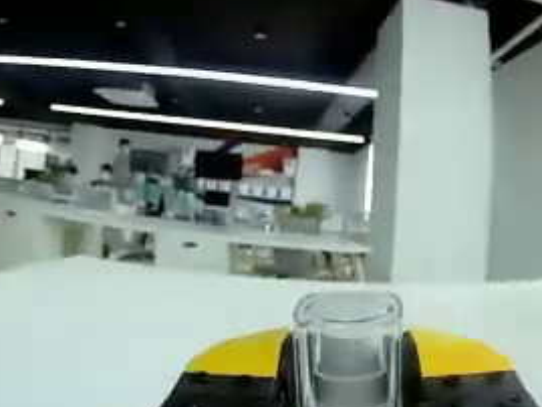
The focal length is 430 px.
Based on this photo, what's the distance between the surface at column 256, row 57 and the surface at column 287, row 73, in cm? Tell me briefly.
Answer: ~43 centimetres
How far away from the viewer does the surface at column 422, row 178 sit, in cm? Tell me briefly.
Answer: Close to 276 centimetres.
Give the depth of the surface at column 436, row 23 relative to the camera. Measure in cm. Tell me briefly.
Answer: The camera is 277 centimetres from the surface at column 436, row 23.
